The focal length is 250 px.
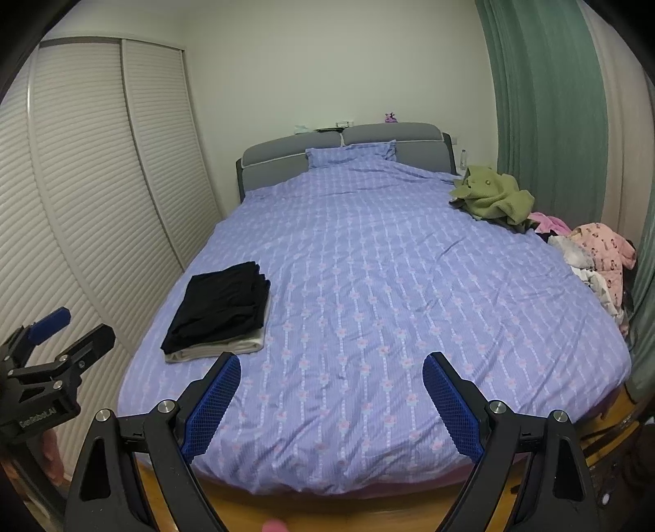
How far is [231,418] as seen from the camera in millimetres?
496

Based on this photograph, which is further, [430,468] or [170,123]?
[170,123]

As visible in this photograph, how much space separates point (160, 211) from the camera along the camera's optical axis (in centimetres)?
152.5

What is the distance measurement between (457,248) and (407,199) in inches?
22.42

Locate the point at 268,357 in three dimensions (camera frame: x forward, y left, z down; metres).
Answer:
(0.625, 0.164, 0.199)

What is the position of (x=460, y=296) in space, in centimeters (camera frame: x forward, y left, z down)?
(68.3, -38.4, 4.6)

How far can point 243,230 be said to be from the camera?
1308 mm

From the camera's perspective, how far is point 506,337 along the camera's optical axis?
21.06 inches

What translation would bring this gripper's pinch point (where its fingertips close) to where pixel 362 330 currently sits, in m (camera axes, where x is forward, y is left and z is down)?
(0.517, -0.079, 0.091)

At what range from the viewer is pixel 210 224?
228.4cm

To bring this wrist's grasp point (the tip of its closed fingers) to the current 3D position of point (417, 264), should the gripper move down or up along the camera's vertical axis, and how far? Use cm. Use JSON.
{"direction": "up", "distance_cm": 9.1}

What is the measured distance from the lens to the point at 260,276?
77.8 centimetres

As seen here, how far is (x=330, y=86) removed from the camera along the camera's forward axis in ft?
5.819

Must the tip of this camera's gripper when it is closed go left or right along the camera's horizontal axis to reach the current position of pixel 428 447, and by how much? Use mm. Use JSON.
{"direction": "right", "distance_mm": 193}

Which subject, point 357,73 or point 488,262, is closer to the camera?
point 488,262

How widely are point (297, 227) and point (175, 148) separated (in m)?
1.529

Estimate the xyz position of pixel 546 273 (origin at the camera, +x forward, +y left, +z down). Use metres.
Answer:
(0.675, -0.784, -0.026)

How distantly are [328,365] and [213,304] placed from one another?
372 mm

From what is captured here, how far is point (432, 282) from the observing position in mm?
748

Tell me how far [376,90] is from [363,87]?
0.117 metres

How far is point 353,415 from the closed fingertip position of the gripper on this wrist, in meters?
0.431

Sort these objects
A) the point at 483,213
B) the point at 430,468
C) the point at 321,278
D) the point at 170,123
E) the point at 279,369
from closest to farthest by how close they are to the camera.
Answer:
the point at 430,468 < the point at 279,369 < the point at 321,278 < the point at 483,213 < the point at 170,123

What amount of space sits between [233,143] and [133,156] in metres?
1.087

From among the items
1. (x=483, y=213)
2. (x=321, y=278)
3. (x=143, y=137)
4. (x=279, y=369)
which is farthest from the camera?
(x=143, y=137)

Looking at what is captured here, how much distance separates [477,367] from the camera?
19.44 inches

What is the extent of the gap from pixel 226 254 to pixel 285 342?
2.107ft

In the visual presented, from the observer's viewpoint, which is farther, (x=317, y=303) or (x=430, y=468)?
(x=317, y=303)
